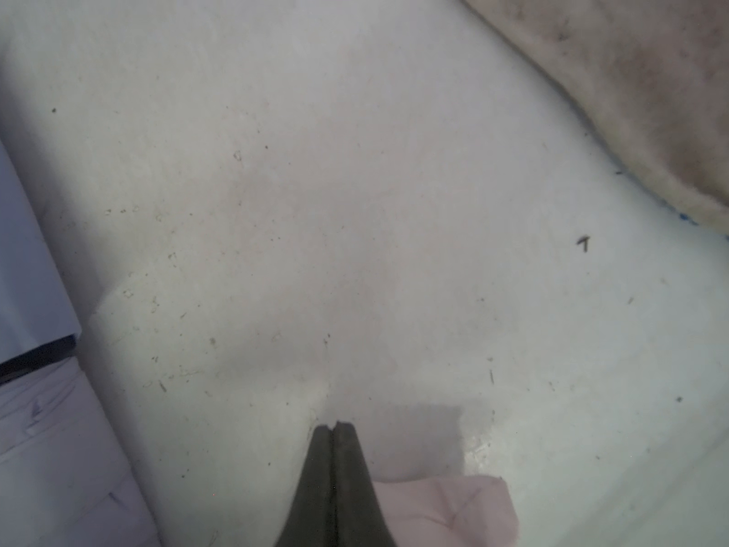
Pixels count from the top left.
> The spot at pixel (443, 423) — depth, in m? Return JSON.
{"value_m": 0.127}
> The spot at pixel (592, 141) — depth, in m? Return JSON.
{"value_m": 0.120}
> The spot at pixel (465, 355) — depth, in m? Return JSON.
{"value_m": 0.125}
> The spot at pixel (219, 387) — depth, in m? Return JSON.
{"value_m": 0.124}
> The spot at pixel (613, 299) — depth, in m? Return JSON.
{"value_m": 0.123}
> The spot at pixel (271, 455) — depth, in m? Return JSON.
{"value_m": 0.126}
